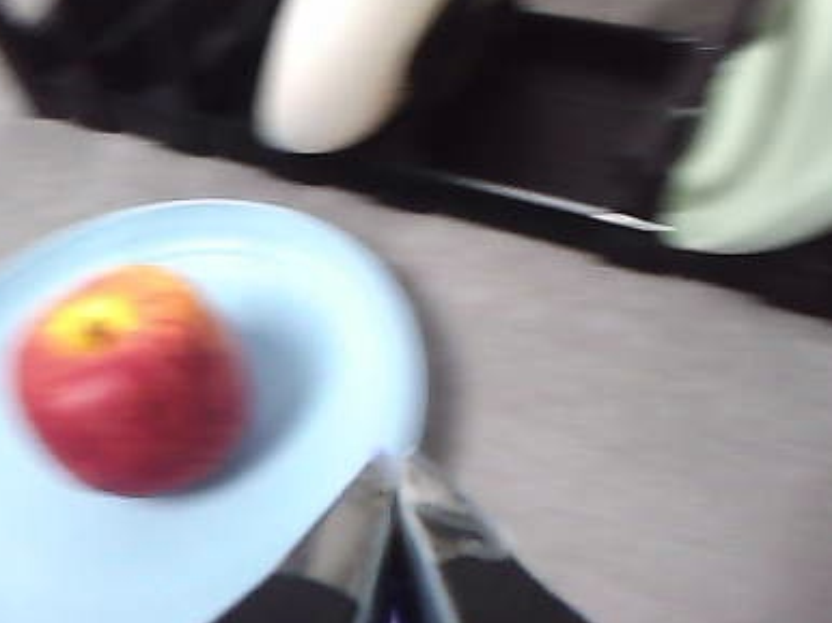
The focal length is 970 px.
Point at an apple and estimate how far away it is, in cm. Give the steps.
Pixel: (132, 384)
Edges: (72, 291), (199, 481)
Size in the image = √((199 - 72)² + (481 - 291)²) = 229 px
Physical size ≈ 7.5 cm
Depth = focal length · physical size / size in the image = 970 · 7.5 / 229 = 31.8 cm
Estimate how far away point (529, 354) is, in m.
0.355
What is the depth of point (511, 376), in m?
0.351
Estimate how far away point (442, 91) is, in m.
0.405
